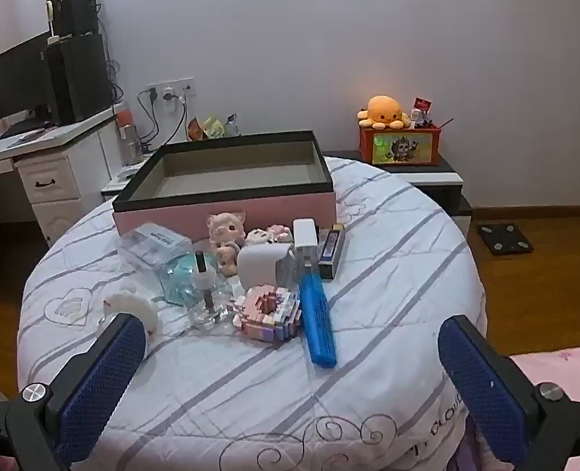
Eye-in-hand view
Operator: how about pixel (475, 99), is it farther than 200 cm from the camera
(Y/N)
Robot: N.
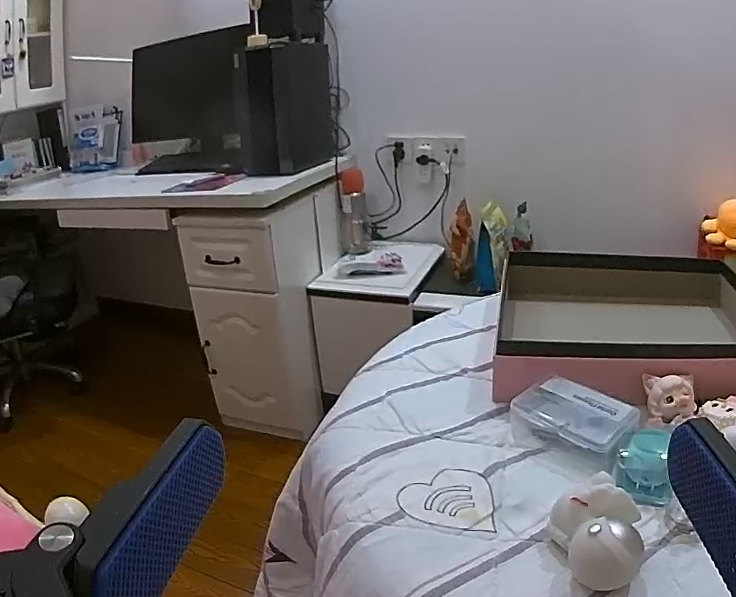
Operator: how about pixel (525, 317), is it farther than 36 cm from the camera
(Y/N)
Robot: Y.
